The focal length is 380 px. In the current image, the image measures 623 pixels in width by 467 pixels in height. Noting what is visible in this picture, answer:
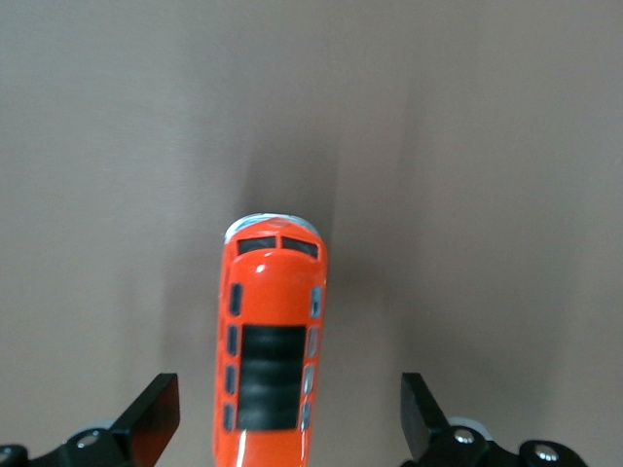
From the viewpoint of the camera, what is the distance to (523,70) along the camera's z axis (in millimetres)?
223

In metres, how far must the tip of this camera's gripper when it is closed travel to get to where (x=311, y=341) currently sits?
0.02

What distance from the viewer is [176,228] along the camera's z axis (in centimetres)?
20.4

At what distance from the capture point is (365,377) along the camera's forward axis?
234 mm

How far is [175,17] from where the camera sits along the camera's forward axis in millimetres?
189

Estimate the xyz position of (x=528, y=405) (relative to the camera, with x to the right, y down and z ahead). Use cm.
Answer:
(14.7, 11.5, 25.7)

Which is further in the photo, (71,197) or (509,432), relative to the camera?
(509,432)

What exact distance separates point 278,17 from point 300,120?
5.4cm

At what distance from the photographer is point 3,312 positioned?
0.641 ft

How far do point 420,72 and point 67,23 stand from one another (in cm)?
18.3

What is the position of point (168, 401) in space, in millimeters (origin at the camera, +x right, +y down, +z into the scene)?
(-55, 62, 142)

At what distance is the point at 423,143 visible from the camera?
0.22 meters

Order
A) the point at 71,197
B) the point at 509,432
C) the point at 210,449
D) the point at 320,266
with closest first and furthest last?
the point at 320,266, the point at 71,197, the point at 210,449, the point at 509,432

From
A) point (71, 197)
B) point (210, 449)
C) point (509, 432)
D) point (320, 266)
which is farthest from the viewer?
point (509, 432)

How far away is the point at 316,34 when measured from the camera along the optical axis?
7.92 inches

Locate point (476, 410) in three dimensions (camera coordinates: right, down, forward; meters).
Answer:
(0.109, 0.116, 0.251)

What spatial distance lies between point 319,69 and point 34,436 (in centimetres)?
25.5

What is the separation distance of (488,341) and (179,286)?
19.6cm

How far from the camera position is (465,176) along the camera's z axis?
22.6 cm

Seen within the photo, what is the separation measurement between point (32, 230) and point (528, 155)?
0.28 metres

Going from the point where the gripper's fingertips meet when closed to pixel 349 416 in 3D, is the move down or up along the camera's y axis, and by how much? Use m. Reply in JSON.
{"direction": "down", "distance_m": 0.051}

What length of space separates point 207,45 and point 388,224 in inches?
5.43

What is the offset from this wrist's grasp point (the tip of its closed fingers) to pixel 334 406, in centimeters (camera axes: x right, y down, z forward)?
(2.3, 4.3, 6.9)

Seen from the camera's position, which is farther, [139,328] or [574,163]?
[574,163]

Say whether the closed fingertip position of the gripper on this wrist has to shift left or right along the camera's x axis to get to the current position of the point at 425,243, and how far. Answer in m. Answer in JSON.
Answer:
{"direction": "right", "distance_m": 0.078}

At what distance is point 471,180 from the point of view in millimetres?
227

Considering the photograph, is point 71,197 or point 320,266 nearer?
point 320,266
